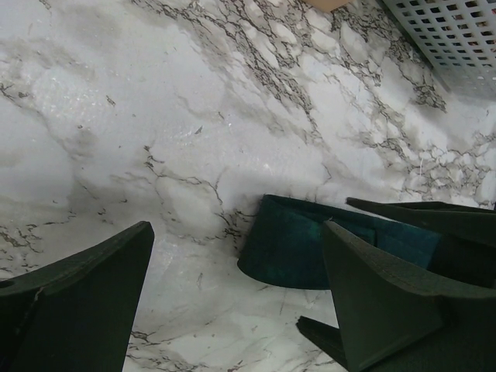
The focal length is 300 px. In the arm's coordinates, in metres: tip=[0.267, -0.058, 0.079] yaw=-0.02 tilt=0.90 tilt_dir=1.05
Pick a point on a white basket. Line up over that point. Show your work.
White basket: pixel (453, 31)
Going straight down, the gripper lands at: (188, 208)
Offset right in the image ≈ 0.203 m
Offset up in the image ≈ 0.136 m
Image right, in the arm's axes = (cos(yaw), sin(yaw)) = (cos(-0.02), sin(-0.02)) = (1.000, -0.020)
Image up, in the arm's axes = (-sin(yaw), cos(yaw)) = (0.020, 1.000)
Move = offset right × image right + offset up × image up = 0.203 × (1.000, -0.020) + 0.136 × (0.020, 1.000) = (0.206, 0.132) m
Goal = tip + move = (0.267, -0.058) + (0.206, 0.132) = (0.473, 0.074) m
Distance to move = √(0.206² + 0.132²) = 0.245 m
Lined up before the move (within 0.02 m)? 0.245 ≥ 0.02, so no
